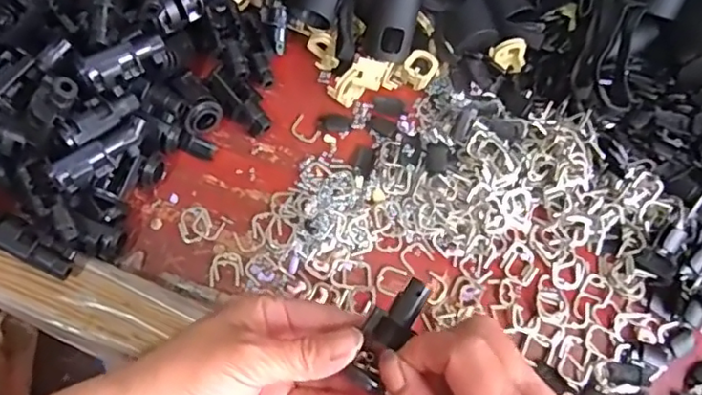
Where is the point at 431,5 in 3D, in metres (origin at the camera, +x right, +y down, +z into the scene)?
(0.054, -0.133, 0.409)

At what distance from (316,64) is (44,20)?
0.180 m

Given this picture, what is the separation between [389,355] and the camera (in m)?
0.245

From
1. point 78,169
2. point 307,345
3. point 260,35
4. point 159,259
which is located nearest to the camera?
point 307,345

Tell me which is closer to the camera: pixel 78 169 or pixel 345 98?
pixel 78 169

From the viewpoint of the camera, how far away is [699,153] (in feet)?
1.325

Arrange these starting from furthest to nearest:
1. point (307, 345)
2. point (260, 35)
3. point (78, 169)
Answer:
point (260, 35) → point (78, 169) → point (307, 345)

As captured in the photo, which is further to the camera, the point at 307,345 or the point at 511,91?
the point at 511,91

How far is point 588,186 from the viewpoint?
0.405 m

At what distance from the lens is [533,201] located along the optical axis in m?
0.401

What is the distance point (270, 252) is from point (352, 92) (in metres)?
0.130

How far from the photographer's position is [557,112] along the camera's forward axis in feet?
1.338

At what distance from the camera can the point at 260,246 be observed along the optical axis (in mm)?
373

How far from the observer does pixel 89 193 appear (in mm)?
335

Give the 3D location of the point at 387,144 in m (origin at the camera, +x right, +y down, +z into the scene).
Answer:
(0.023, -0.036, 0.402)

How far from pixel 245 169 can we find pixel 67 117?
0.386 ft

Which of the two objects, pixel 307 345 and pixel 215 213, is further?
pixel 215 213

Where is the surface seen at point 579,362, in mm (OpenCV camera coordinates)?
(142, 104, 376)

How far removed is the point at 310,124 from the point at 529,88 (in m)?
0.153

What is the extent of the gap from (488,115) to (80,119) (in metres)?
0.263

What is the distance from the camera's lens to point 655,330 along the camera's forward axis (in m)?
0.387

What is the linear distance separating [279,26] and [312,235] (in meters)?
0.148

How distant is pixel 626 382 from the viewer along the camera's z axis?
1.219ft
